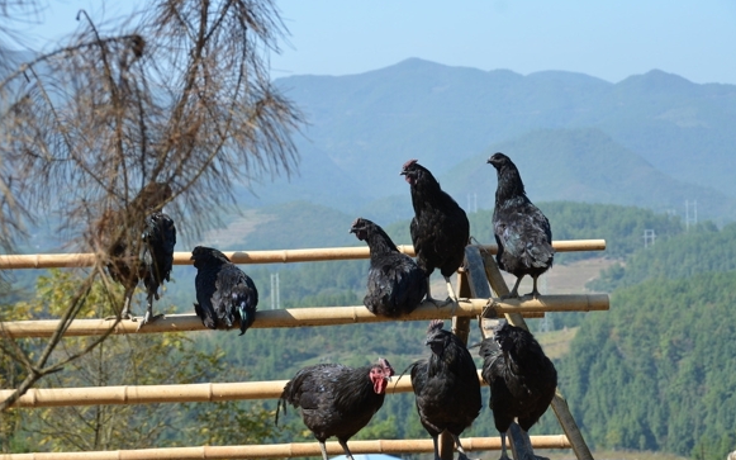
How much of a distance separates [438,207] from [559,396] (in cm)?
122

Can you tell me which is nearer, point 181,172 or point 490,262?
point 181,172

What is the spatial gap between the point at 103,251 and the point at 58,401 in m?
2.20

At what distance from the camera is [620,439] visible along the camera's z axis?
2506 inches

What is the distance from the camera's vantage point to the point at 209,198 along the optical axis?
11.7 ft

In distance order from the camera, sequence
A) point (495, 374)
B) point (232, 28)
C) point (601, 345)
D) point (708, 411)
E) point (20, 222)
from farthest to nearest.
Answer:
point (601, 345) > point (708, 411) > point (495, 374) > point (232, 28) > point (20, 222)

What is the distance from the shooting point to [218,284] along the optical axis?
5.53 m

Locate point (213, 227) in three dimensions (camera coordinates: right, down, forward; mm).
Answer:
(-518, -8, 3627)

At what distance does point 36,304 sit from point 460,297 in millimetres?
8812

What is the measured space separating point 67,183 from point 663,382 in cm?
7347

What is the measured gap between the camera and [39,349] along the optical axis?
49.9ft

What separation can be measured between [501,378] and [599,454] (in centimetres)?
5150

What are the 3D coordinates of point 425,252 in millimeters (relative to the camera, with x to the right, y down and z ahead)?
(317, 127, 6003)

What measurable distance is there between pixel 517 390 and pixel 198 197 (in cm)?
221

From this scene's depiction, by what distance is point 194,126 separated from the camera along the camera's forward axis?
3387 millimetres

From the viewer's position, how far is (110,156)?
3.27 metres

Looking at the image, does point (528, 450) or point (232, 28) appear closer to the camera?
point (232, 28)

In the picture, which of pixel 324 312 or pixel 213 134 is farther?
pixel 324 312

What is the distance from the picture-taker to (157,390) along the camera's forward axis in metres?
5.22

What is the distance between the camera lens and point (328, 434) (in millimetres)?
5335

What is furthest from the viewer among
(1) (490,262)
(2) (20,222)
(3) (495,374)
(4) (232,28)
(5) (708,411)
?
(5) (708,411)

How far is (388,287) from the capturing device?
5.43 meters

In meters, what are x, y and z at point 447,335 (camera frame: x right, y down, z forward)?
(0.38, 0.50, 5.14)
